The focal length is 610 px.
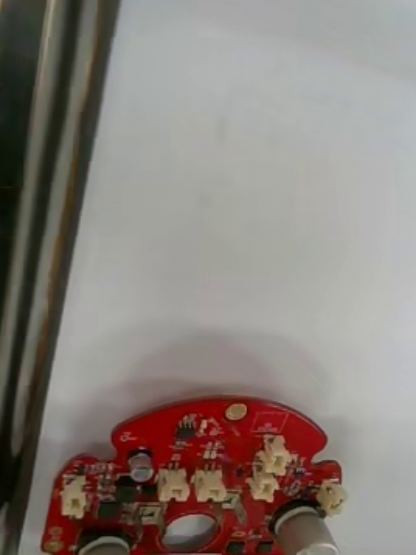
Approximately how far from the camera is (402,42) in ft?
0.554

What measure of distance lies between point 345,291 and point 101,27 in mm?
99

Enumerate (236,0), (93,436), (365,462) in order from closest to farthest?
1. (236,0)
2. (93,436)
3. (365,462)

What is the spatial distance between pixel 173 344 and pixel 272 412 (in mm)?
34

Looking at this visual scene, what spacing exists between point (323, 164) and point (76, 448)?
0.105m

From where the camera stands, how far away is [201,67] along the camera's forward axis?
0.153 metres

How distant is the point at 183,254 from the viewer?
0.165 metres

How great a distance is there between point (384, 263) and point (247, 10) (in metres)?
0.081

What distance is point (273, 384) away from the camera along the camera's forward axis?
186mm

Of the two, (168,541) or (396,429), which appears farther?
(396,429)

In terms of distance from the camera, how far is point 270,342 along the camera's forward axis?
18.2 centimetres

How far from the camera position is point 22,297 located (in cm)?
14.7

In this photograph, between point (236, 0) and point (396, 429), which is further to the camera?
point (396, 429)

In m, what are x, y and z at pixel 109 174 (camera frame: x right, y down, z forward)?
(-0.025, -0.025, 0.153)

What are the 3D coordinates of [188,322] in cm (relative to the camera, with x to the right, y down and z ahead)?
(-0.6, 1.3, 17.1)

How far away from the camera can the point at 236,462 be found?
0.176 meters

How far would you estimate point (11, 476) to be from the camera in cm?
16.6

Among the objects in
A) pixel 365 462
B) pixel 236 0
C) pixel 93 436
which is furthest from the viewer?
pixel 365 462

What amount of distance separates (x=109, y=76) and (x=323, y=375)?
108mm

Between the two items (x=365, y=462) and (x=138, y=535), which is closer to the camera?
(x=138, y=535)

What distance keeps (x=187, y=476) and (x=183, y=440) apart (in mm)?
12

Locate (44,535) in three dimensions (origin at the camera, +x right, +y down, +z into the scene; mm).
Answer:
(-48, 76, 172)

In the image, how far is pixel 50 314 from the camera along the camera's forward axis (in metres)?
0.157
